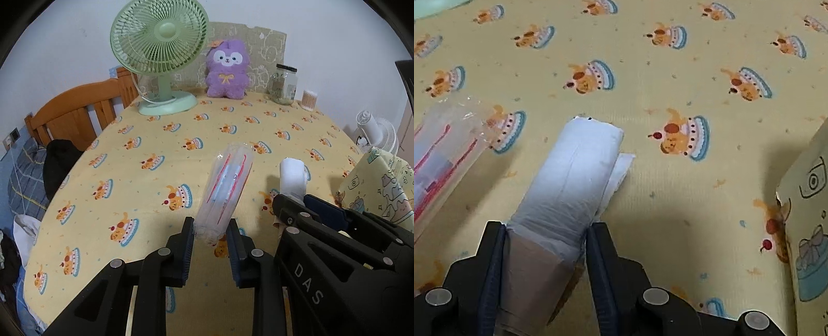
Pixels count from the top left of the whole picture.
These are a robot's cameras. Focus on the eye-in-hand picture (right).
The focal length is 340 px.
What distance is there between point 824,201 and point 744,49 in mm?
185

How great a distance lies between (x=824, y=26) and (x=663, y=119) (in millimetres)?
256

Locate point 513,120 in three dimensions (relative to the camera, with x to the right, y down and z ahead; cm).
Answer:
(-7.0, -3.1, 21.2)

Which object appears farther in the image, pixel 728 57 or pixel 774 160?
pixel 728 57

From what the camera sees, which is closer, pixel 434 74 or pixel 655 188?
pixel 655 188

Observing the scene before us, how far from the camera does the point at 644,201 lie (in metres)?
0.18

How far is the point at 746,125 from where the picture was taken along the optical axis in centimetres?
21.0

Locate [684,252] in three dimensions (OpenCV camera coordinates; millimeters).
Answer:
(32, 41, 159)

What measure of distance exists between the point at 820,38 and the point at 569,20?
0.835 ft

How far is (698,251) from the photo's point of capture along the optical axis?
15.9cm

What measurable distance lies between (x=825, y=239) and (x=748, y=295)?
0.05 metres

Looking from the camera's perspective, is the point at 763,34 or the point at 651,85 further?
the point at 763,34

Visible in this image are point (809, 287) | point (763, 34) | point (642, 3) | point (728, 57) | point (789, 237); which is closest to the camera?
point (809, 287)

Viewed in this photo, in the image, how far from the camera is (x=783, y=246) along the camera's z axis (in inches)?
6.27

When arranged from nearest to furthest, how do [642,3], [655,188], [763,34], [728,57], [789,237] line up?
1. [789,237]
2. [655,188]
3. [728,57]
4. [763,34]
5. [642,3]

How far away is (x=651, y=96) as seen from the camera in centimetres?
22.5

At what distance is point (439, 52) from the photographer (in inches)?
10.55

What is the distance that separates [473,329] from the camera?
0.219 feet

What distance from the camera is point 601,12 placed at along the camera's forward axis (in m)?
0.30

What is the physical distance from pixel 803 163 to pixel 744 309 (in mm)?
70

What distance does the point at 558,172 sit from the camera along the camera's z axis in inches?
4.95

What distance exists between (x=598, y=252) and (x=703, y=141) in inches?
4.78

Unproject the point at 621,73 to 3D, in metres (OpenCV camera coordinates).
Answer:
(0.001, -0.068, 0.240)
